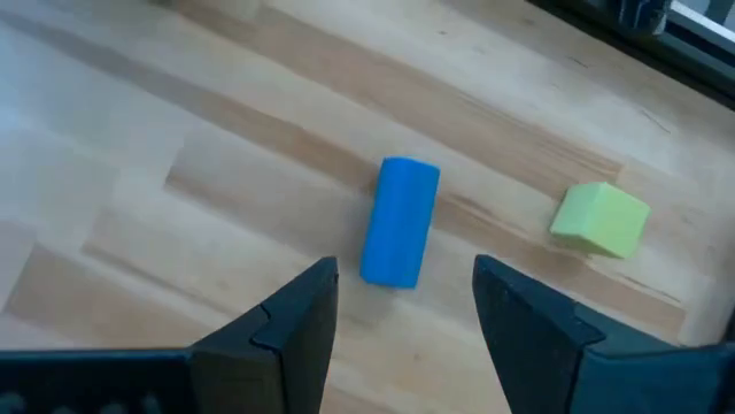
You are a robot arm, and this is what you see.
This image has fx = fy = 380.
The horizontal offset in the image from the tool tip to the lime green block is ten centimetres right.
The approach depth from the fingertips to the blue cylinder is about seven centimetres.
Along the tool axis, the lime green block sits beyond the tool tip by eight centimetres.
